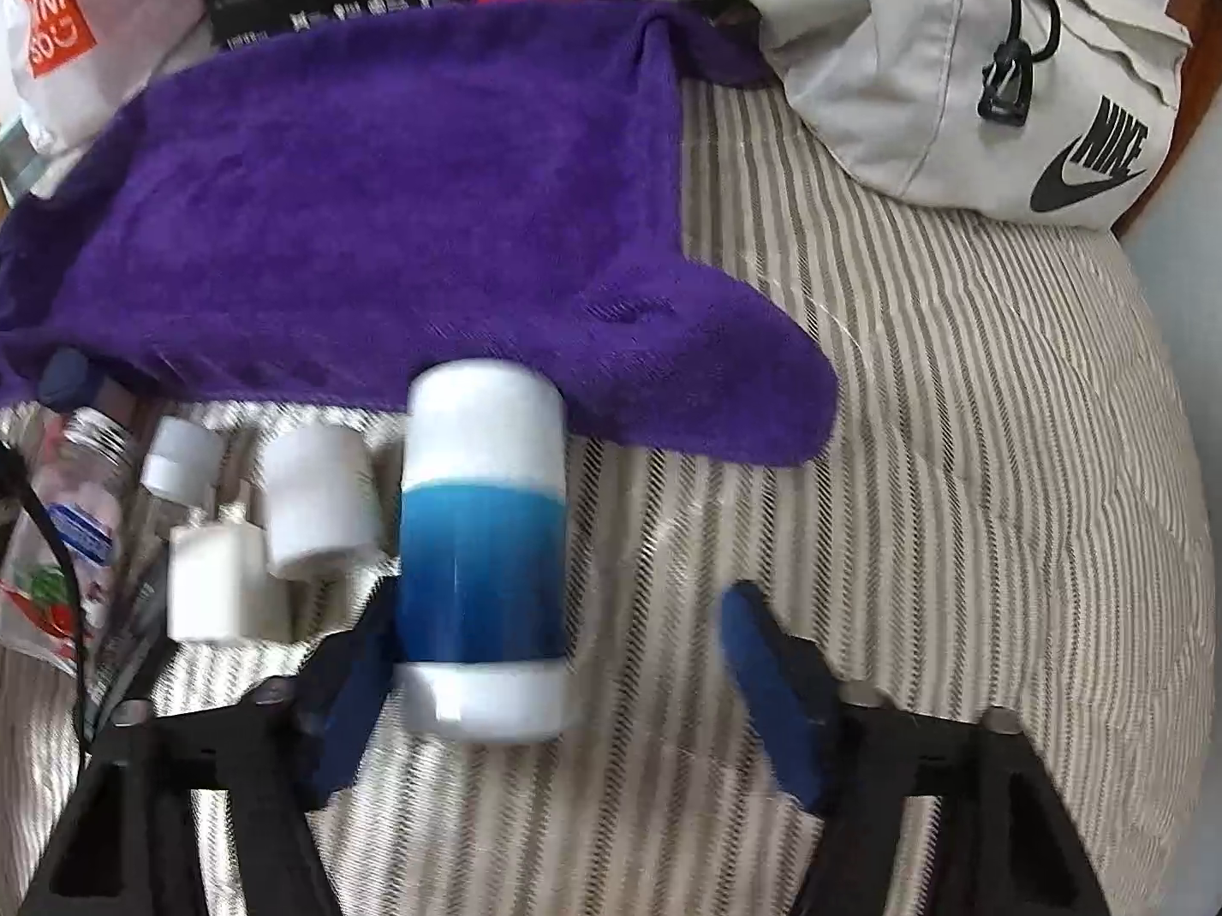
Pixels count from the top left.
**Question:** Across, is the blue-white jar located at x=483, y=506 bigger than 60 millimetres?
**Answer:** nope

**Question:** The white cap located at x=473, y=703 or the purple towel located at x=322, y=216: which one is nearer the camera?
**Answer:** Of the purple towel located at x=322, y=216 and the white cap located at x=473, y=703, the one nearer the lens is the white cap.

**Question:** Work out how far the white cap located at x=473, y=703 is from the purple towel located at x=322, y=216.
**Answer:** Measured in 3D, the distance from the white cap located at x=473, y=703 to the purple towel located at x=322, y=216 is 17.4 centimetres.

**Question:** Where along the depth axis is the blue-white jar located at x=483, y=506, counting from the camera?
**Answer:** Along the camera's viewing axis, the blue-white jar located at x=483, y=506 is 9.9 centimetres out.

